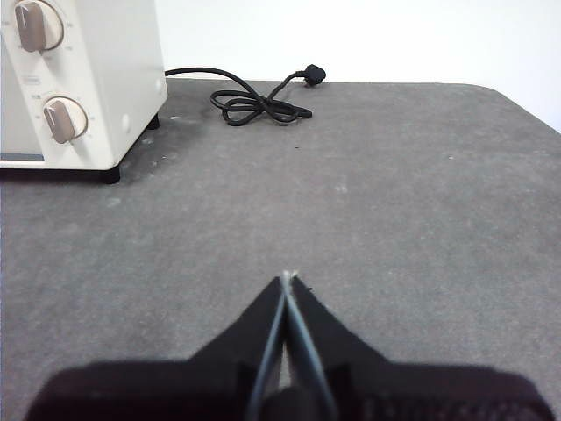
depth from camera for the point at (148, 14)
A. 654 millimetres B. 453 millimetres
B.
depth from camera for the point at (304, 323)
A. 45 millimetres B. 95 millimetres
B.
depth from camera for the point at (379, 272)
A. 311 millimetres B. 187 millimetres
A.
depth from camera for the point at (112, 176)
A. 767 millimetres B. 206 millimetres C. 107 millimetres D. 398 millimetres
D.
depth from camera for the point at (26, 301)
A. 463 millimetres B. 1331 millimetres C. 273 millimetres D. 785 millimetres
C.
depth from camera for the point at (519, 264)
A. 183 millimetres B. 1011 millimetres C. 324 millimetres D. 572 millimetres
C.
